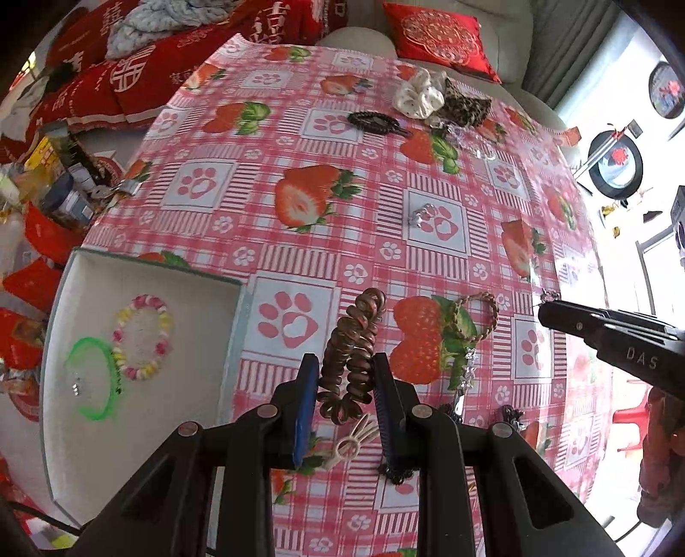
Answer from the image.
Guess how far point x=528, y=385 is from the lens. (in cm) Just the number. 21.7
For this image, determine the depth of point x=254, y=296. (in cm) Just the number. 20.7
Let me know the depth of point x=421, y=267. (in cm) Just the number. 23.8
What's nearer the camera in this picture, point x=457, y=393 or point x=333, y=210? point x=457, y=393
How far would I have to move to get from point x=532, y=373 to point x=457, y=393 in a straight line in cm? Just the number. 10.7
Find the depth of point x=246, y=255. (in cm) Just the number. 21.7
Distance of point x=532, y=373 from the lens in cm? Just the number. 22.1
